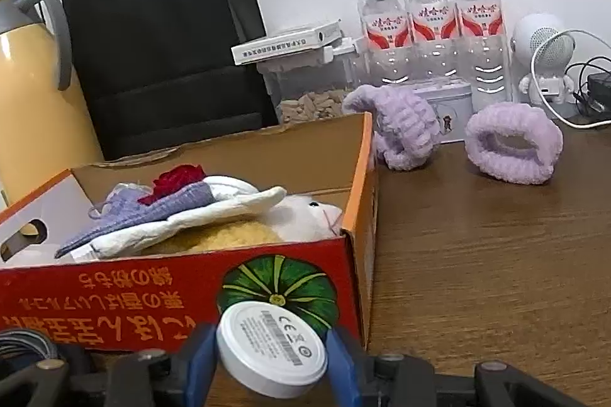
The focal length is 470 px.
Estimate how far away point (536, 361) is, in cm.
19.0
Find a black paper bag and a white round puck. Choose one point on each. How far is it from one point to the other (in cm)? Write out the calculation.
Black paper bag: pixel (157, 10), depth: about 53.6 cm
White round puck: pixel (269, 348), depth: about 12.7 cm
Offset across the image: about 33.7 cm
Depth offset = 53.6 - 12.7 = 40.9 cm
Total distance = sqrt(offset across the image^2 + depth offset^2) = sqrt(33.7^2 + 40.9^2) = 53.0 cm
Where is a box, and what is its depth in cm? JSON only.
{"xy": [136, 302], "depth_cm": 24.0}
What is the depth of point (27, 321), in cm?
27.5
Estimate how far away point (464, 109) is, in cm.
48.0
